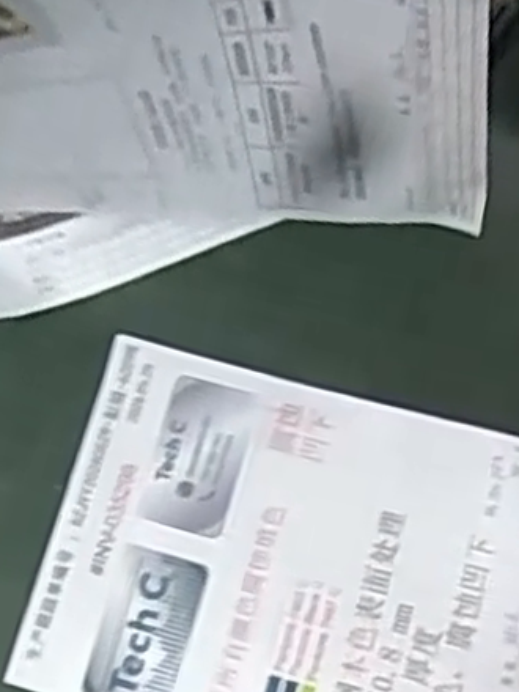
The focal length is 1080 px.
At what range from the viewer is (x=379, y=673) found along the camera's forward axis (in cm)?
57.1

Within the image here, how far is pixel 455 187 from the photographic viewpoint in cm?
54.1

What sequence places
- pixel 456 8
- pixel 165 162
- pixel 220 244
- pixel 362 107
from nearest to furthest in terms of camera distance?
pixel 456 8 → pixel 362 107 → pixel 165 162 → pixel 220 244

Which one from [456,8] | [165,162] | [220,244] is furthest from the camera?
[220,244]

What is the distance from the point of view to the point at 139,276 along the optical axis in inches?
25.55

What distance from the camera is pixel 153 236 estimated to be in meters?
0.652

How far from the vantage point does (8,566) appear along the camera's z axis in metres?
0.592

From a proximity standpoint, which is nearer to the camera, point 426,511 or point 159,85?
point 159,85

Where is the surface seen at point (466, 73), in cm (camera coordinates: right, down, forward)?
(8.7, -11.4, 48.3)

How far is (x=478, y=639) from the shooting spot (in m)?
0.578

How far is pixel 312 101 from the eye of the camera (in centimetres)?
51.5

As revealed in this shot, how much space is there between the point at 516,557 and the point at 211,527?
0.167 meters

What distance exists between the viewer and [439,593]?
1.926 ft

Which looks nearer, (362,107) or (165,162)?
(362,107)

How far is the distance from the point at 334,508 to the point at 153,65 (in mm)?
255

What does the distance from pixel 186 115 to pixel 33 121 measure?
7.7cm

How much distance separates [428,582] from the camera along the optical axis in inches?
23.20

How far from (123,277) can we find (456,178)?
212 mm

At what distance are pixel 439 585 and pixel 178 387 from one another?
18.3cm

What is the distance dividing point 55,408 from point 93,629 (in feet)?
0.428

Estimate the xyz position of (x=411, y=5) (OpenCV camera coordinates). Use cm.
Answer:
(6.0, -13.5, 45.8)

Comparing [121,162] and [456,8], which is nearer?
[456,8]

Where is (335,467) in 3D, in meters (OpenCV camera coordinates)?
(0.043, 0.069, 0.610)
